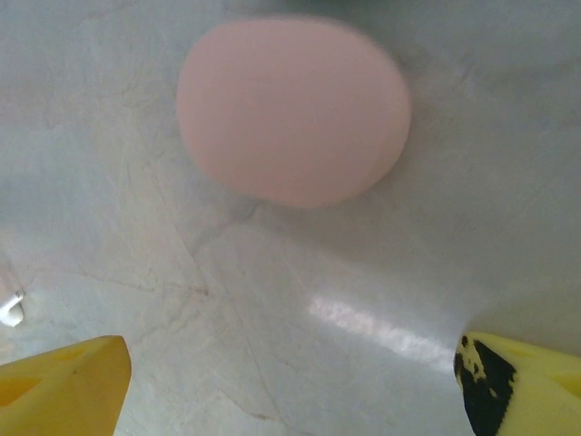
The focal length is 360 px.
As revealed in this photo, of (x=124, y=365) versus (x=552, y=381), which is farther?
(x=124, y=365)

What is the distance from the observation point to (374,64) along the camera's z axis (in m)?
0.066

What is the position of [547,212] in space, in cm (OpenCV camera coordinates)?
(5.6, -0.2, 7.6)

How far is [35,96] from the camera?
18.7 centimetres

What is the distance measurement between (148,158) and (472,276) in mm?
124

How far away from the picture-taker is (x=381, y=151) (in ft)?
0.231

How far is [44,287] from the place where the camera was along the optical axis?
9.18 inches

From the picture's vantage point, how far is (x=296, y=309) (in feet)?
0.393

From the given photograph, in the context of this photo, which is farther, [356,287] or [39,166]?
[39,166]

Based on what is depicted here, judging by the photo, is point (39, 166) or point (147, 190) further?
point (39, 166)

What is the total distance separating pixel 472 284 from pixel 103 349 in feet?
0.295

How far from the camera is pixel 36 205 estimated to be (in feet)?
0.701

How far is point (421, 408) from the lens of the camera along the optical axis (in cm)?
10.2

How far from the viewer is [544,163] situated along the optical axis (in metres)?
0.075

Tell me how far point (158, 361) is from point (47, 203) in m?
0.113

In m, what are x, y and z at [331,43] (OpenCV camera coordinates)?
(0.009, -0.034, 0.069)

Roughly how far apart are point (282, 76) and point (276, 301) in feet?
0.249

